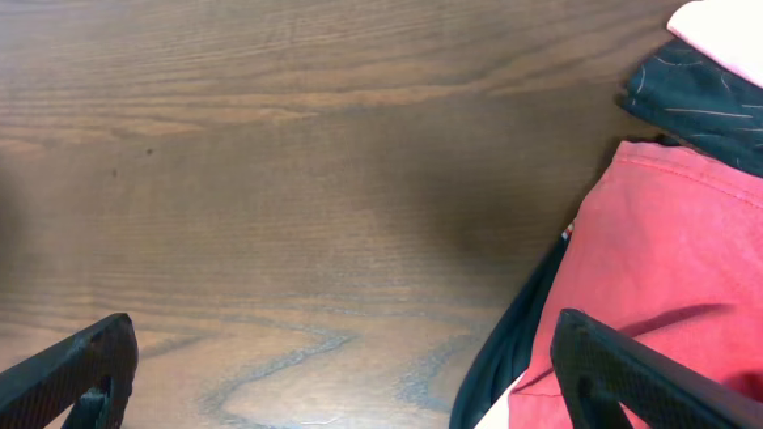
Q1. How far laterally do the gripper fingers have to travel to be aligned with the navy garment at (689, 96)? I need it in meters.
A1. right: 0.232

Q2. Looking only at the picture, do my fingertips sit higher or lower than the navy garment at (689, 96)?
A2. lower

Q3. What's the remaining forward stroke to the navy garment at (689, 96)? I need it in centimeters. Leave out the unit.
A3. 21.2

